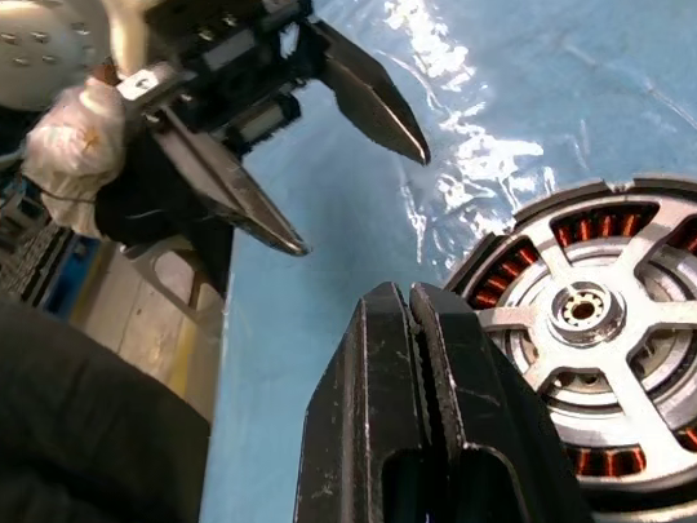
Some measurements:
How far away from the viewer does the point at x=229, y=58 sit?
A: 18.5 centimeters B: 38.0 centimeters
A
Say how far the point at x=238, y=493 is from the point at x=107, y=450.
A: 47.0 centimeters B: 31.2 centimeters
A
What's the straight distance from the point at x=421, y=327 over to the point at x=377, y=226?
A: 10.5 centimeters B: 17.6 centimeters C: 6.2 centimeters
B
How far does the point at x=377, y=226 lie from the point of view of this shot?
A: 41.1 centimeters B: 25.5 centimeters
B
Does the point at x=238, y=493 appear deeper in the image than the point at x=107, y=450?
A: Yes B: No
B
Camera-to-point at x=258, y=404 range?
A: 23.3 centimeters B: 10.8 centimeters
A
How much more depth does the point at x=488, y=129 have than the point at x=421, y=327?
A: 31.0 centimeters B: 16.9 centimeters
B
